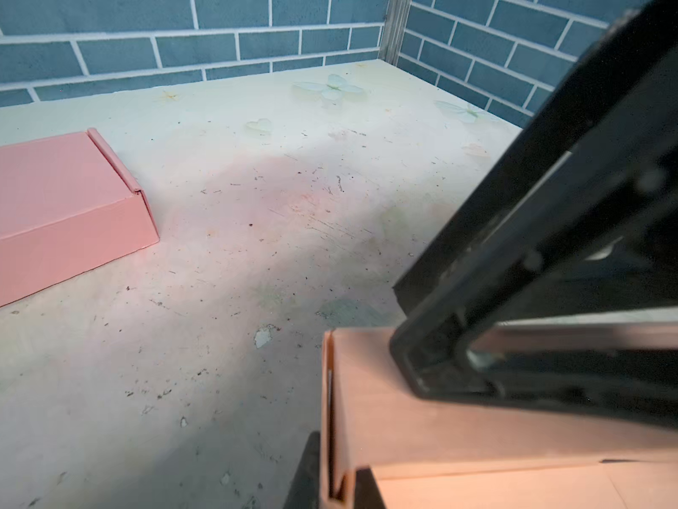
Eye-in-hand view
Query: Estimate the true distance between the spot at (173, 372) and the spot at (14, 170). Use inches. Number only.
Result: 7.0
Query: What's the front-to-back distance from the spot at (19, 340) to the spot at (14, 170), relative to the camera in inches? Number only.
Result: 1.4
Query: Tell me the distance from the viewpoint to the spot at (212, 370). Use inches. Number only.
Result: 6.6
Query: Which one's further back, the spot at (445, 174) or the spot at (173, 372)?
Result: spot at (445, 174)
